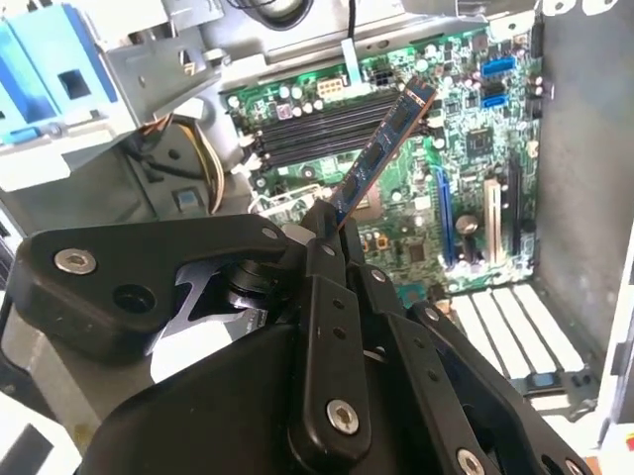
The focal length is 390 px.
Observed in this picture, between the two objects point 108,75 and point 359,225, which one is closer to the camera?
point 108,75

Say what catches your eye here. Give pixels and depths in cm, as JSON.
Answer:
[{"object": "ram", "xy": [382, 148], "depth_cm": 14.1}]

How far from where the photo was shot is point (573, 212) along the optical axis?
30.1 centimetres

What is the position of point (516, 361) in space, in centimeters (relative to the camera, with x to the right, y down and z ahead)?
(16.8, 10.5, 32.5)

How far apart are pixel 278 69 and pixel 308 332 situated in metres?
0.28

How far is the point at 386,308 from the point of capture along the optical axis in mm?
104

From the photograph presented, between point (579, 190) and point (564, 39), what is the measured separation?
4.18 inches

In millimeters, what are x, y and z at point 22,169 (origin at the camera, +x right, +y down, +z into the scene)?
(-149, -34, 197)

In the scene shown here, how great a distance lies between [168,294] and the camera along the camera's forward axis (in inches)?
2.91

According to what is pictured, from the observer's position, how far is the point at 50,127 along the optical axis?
0.18 m

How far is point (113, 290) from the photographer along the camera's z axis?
0.224ft

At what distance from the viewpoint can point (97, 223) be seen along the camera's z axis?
0.956ft

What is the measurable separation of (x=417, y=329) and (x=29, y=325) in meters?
0.08

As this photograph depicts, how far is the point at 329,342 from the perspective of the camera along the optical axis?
7.7 centimetres

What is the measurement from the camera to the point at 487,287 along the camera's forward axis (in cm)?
40.5

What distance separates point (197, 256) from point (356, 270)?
51 mm

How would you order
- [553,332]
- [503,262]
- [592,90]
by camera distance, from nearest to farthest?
[592,90]
[553,332]
[503,262]

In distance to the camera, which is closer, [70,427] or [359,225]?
[70,427]
